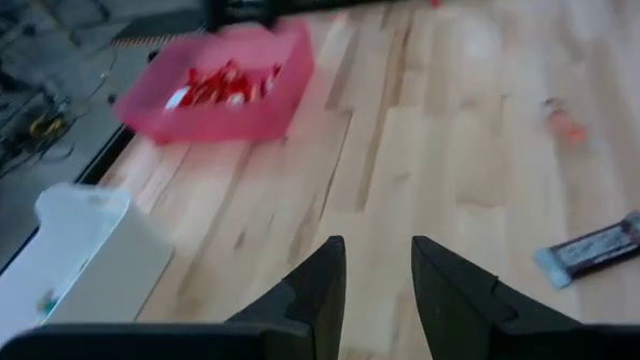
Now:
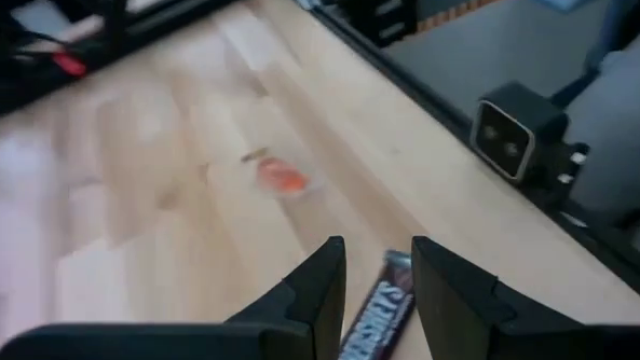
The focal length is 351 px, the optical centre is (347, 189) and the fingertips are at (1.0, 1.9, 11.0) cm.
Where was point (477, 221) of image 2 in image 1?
out of view
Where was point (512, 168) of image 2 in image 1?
out of view
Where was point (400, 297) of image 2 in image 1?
[627, 243]
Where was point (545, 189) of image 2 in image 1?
out of view
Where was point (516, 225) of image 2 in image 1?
out of view
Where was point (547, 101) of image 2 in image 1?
out of view
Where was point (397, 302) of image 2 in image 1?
[623, 244]
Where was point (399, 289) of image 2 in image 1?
[629, 237]
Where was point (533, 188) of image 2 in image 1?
out of view
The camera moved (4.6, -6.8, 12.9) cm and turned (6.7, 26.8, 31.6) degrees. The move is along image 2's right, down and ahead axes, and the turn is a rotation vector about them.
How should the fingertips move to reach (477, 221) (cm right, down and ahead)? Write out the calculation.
Same point in image 1: out of view, so can't triangulate
Depth by eye ≈ 22.3 cm
Right of the camera = (x - centre x) · depth / focal length = (477 - 347) · 22.3 / 351 = 8.3 cm
Down from the camera = (y - centre y) · depth / focal length = (221 - 189) · 22.3 / 351 = 2.0 cm
From the fingertips = (right, down, depth) - fingertips = (8.3, 2.0, 22.3) - (1.0, 1.9, 11.0) = (7.3, 0.1, 11.3) cm
Between the fingers? no
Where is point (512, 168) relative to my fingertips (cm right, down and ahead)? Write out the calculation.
Same point in image 1: out of view, so can't triangulate
Depth by eye ≈ 21.7 cm
Right of the camera = (x - centre x) · depth / focal length = (512 - 347) · 21.7 / 351 = 10.2 cm
Down from the camera = (y - centre y) · depth / focal length = (168 - 189) · 21.7 / 351 = -1.3 cm
From the fingertips = (right, down, depth) - fingertips = (10.2, -1.3, 21.7) - (1.0, 1.9, 11.0) = (9.2, -3.2, 10.7) cm
Between the fingers? no
